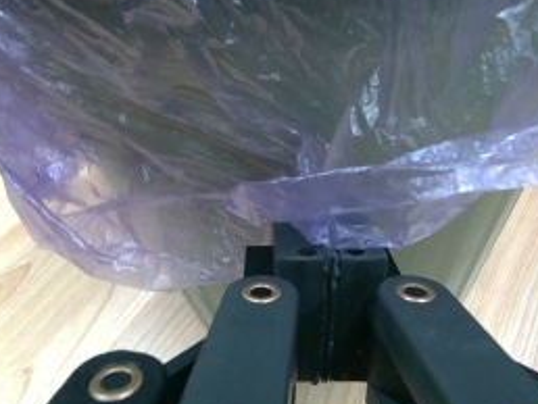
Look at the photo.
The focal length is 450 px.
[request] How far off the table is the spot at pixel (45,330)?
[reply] Approx. 0.00 m
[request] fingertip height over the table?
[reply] Approx. 0.13 m
